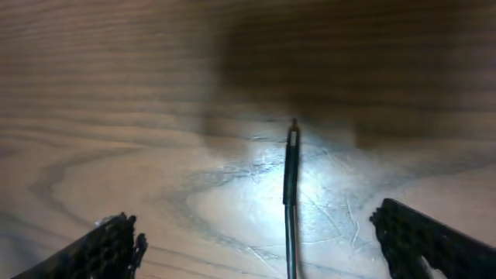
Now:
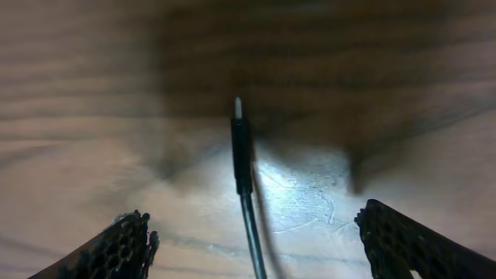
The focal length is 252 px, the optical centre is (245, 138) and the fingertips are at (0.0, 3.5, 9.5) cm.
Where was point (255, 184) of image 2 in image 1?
[295, 200]
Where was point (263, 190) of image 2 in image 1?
[300, 205]
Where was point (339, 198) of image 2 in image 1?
[363, 220]
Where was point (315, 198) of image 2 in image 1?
[343, 218]
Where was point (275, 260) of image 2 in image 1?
[301, 268]
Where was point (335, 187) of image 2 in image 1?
[360, 211]
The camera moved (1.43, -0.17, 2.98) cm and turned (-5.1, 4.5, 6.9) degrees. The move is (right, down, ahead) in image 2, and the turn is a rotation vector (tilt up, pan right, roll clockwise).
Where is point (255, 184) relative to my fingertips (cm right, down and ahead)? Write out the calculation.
Match in image 1: (295, 200)
Lens distortion: small
Without the rotation = (295, 200) rotated by (5.1, -4.5, -6.9) degrees = (280, 171)
Parallax in x = 280 - 255 = 25 px
Pixels from centre = 280 - 245 = 35 px
Depth = (focal length * move right - pixels from centre * move ahead) / parallax = (252 * 1.43 - 35 * 2.98) / 25 = (360.36 - 104.3) / 25 = 256.06 / 25 = 10.2 cm
Right of the camera = (x - centre x) * depth / focal length = (255 - 245) * 10.2 / 252 = 0.4 cm
Down from the camera = (y - centre y) * depth / focal length = (184 - 138) * 10.2 / 252 = 1.9 cm
Offset = (right, down, depth) - fingertips = (0.4, 1.9, 10.2) - (0.0, 3.5, 9.5) = (0.4, -1.6, 0.7) cm
Would closing now pinch that exact spot? maybe
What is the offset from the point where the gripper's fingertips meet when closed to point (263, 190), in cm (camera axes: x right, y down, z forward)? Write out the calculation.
Match in image 1: (300, 205)
Lens distortion: small
Without the rotation = (300, 205) rotated by (5.1, -4.5, -6.9) degrees = (285, 175)
Parallax in x = 285 - 263 = 22 px
Pixels from centre = 285 - 245 = 40 px
Depth = (focal length * move right - pixels from centre * move ahead) / parallax = (252 * 1.43 - 40 * 2.98) / 22 = (360.36 - 119.2) / 22 = 241.16 / 22 = 11.0 cm
Right of the camera = (x - centre x) * depth / focal length = (263 - 245) * 11.0 / 252 = 0.8 cm
Down from the camera = (y - centre y) * depth / focal length = (190 - 138) * 11.0 / 252 = 2.3 cm
Offset = (right, down, depth) - fingertips = (0.8, 2.3, 11.0) - (0.0, 3.5, 9.5) = (0.8, -1.2, 1.5) cm
Would closing now pinch that exact spot? no
